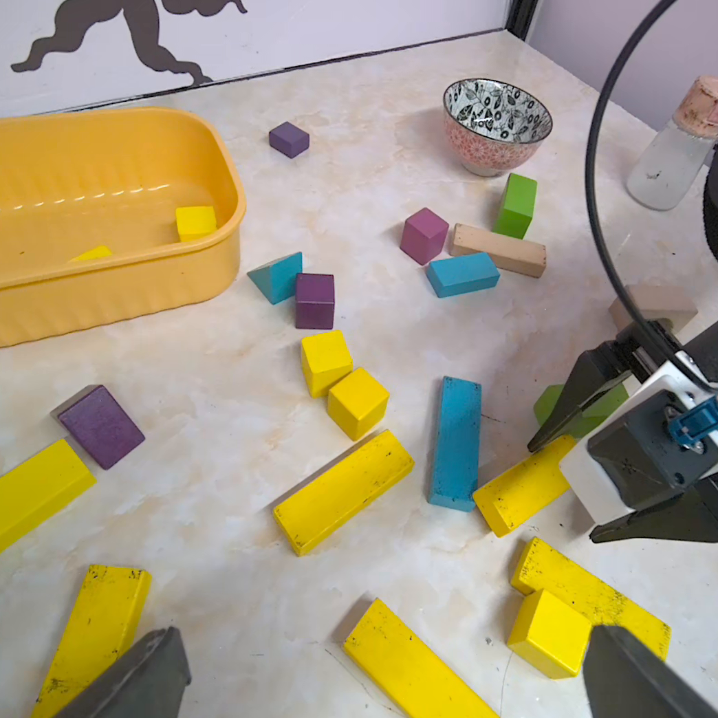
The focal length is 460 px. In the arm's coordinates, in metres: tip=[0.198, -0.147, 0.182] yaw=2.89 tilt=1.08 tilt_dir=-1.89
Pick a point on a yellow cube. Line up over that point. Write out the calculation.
Yellow cube: pixel (355, 405)
Going straight down, the gripper lands at: (340, 703)
Error right in the picture ~ 0.001 m
Error up in the picture ~ 0.154 m
Picture right, in the arm's axes = (cos(yaw), sin(yaw)) = (cos(2.89), sin(2.89)) = (-0.969, 0.249)
Picture up, in the arm's axes = (-sin(yaw), cos(yaw)) = (-0.249, -0.969)
Move = error right * picture right + error up * picture up = 0.001 * (-0.969, 0.249) + 0.154 * (-0.249, -0.969) = (-0.039, -0.149) m
Target = tip + move = (0.198, -0.147) + (-0.039, -0.149) = (0.159, -0.296) m
Distance to move = sqrt((-0.039)**2 + (-0.149)**2) = 0.154 m
Lined up before moving (within 0.02 m)? 0.154 >= 0.02, so no
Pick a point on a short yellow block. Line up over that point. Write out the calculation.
Short yellow block: pixel (529, 485)
Going straight down, the gripper lands at: (340, 703)
Error right in the picture ~ 0.115 m
Error up in the picture ~ 0.111 m
Picture right, in the arm's axes = (cos(yaw), sin(yaw)) = (cos(2.89), sin(2.89)) = (-0.969, 0.249)
Picture up, in the arm's axes = (-sin(yaw), cos(yaw)) = (-0.249, -0.969)
Move = error right * picture right + error up * picture up = 0.115 * (-0.969, 0.249) + 0.111 * (-0.249, -0.969) = (-0.139, -0.079) m
Target = tip + move = (0.198, -0.147) + (-0.139, -0.079) = (0.059, -0.226) m
Distance to move = sqrt((-0.139)**2 + (-0.079)**2) = 0.160 m
Lined up before moving (within 0.02 m)? 0.160 >= 0.02, so no
